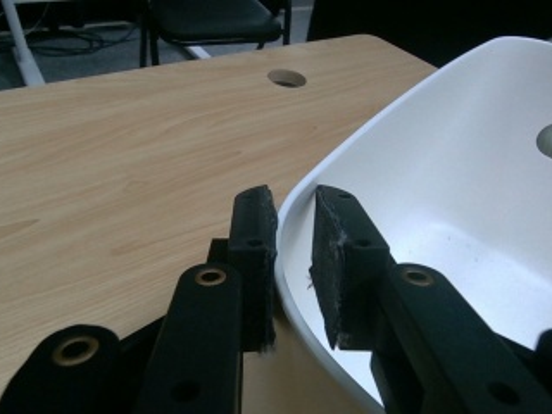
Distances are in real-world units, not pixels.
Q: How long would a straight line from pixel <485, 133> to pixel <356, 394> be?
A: 22.3 cm
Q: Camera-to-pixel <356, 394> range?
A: 7.0 cm
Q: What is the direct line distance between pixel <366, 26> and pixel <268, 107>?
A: 101.0 cm
